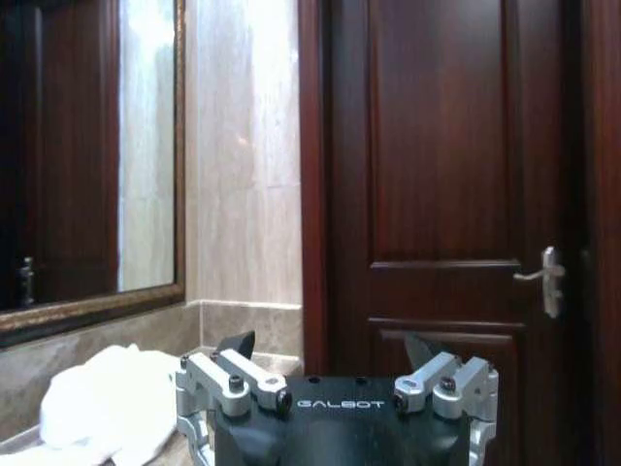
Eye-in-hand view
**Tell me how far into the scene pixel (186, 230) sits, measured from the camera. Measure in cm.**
Approximately 107.4 cm.

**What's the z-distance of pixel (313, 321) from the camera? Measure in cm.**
Approximately 97.7 cm.

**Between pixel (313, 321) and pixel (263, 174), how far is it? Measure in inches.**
Approximately 15.9 in.

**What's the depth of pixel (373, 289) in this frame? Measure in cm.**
Approximately 104.6 cm.

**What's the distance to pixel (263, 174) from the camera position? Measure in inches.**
Approximately 41.9 in.

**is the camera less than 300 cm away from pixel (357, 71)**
Yes.

